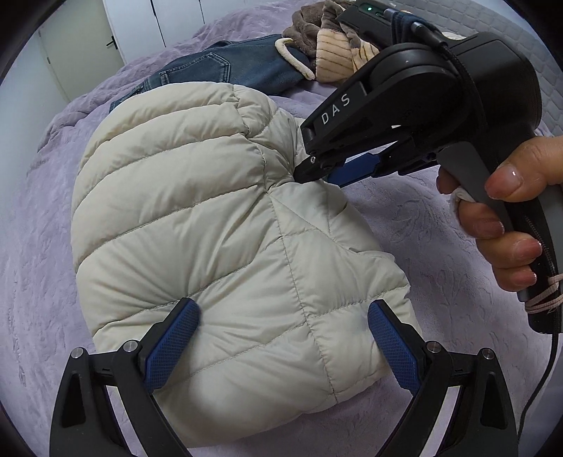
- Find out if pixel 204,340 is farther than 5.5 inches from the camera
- Nope.
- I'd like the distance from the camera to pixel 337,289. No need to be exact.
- 4 inches.
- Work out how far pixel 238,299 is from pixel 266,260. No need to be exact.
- 1 inch.
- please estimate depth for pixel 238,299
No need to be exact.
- 4 inches.
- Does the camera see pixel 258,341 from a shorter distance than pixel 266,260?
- Yep.
